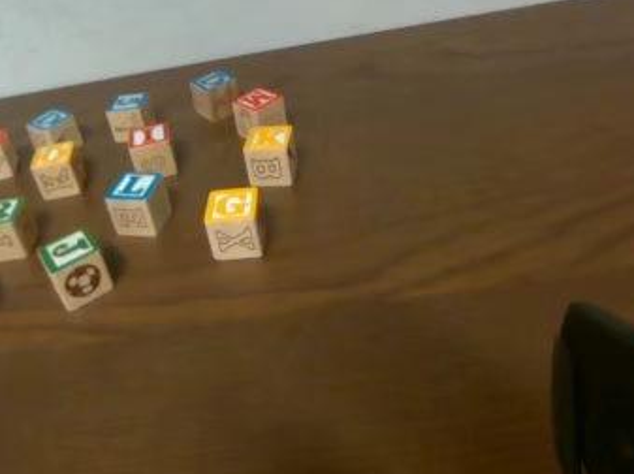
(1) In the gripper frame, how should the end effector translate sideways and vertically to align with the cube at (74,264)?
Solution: 3.5 in left, 5.1 in down
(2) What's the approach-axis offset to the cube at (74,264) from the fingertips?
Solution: 8.3 in
